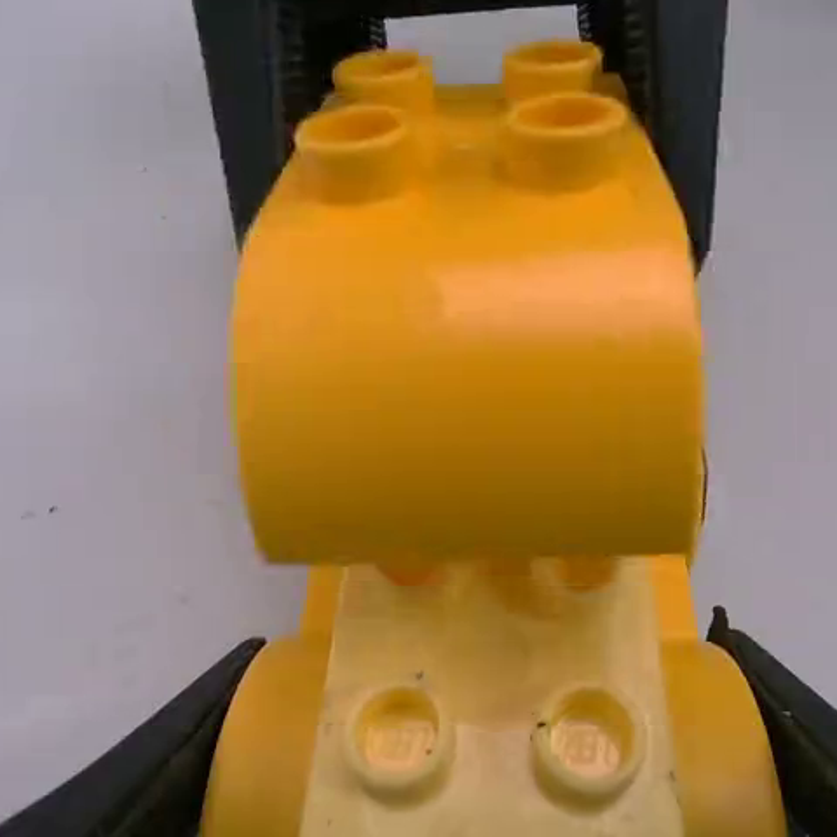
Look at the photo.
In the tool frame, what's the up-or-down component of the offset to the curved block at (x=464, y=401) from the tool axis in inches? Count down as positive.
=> -2.1
